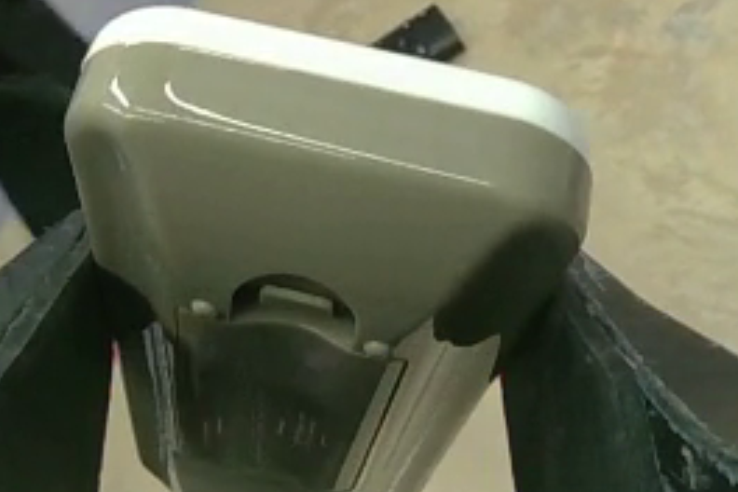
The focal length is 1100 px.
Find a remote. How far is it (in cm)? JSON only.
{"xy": [328, 146], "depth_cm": 9.8}
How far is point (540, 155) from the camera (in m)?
0.098
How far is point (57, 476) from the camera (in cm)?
10.9
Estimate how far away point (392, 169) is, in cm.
9.7
